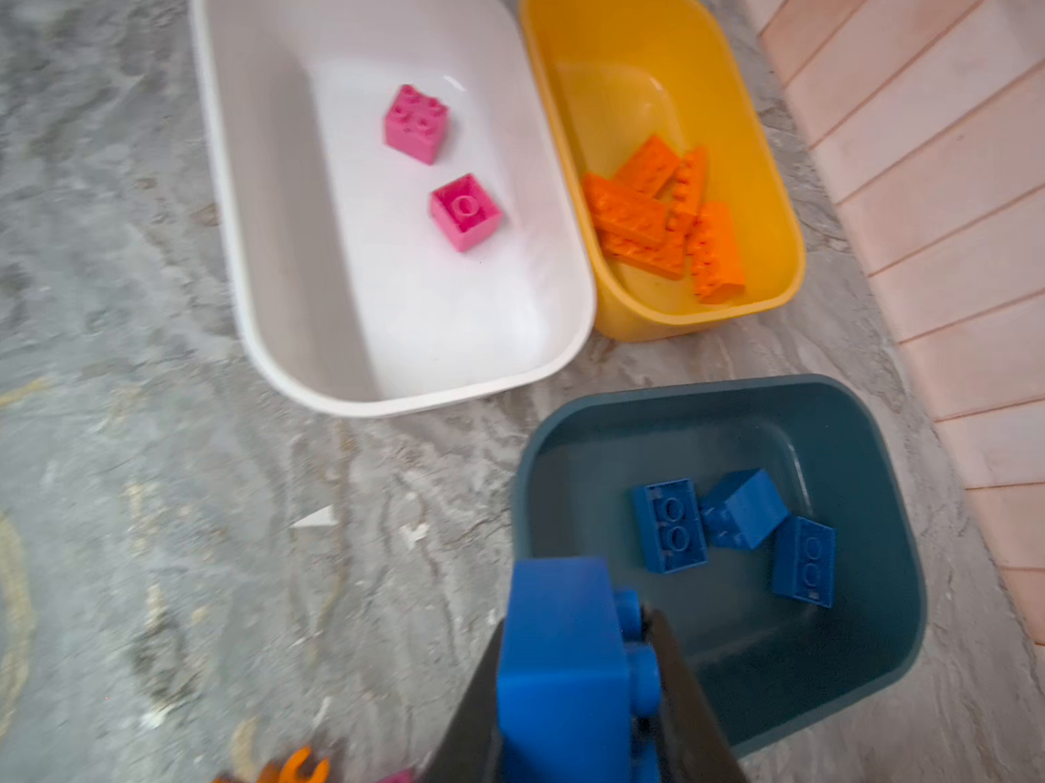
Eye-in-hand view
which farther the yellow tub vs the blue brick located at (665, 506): yellow tub
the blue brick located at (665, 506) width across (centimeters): 3.9
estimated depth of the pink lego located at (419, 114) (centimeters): 28.6
